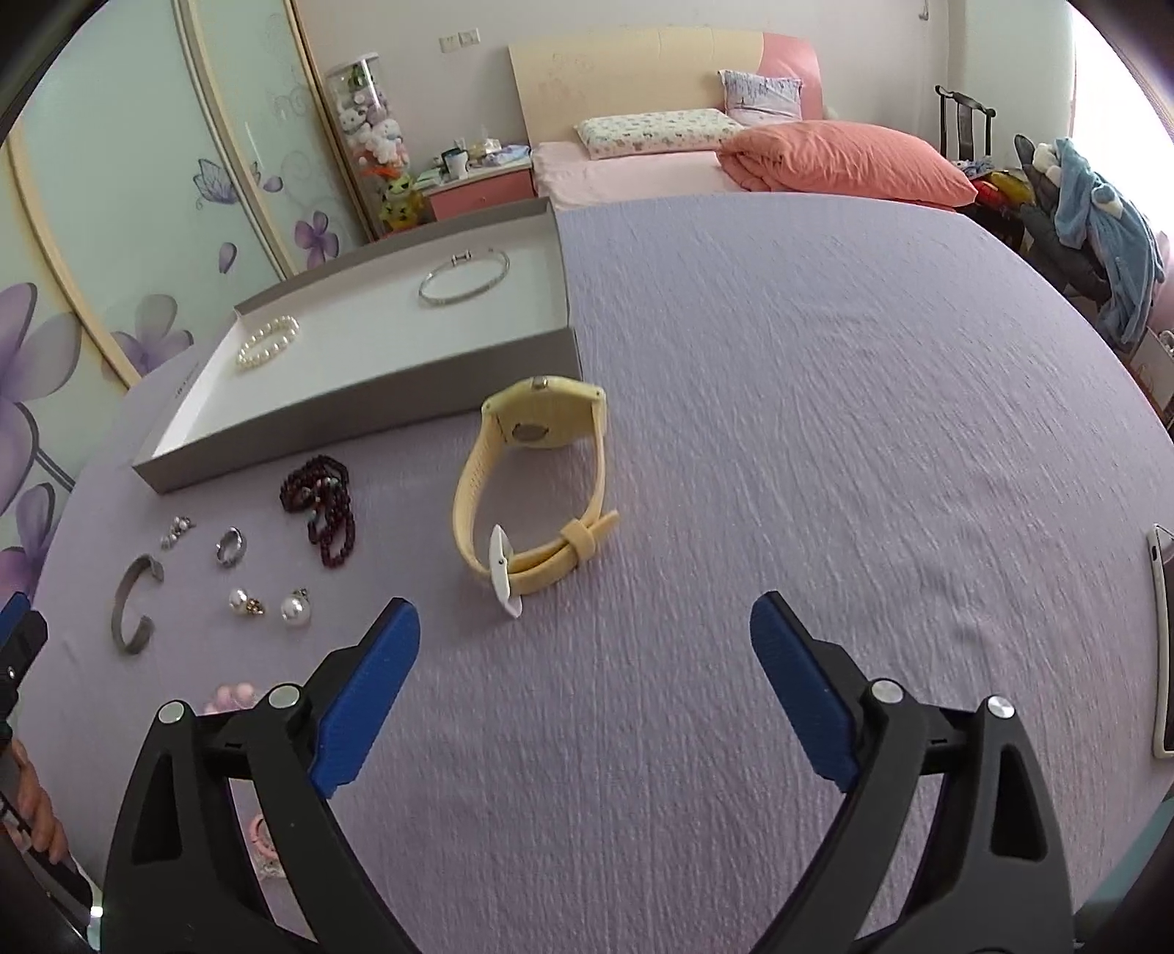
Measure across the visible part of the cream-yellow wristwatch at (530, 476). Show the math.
True span ≈ 7.3 cm
Opposite edges: (520, 381), (542, 588)
Span in pixels = √((542 - 520)² + (588 - 381)²) = 208 px
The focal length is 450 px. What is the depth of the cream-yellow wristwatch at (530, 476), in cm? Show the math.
Depth = focal length · true span / span in pixels = 450 · 7.3 / 208 = 15.8 cm
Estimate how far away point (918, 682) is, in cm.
10.9
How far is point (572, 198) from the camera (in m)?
1.180
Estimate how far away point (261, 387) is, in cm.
27.0
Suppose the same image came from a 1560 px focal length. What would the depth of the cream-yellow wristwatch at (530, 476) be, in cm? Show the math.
Depth = focal length · true span / span in pixels = 1560 · 7.3 / 208 = 54.8 cm
